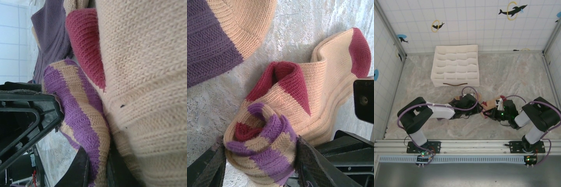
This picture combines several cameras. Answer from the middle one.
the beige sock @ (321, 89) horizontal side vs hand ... Right
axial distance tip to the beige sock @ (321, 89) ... 49 millimetres
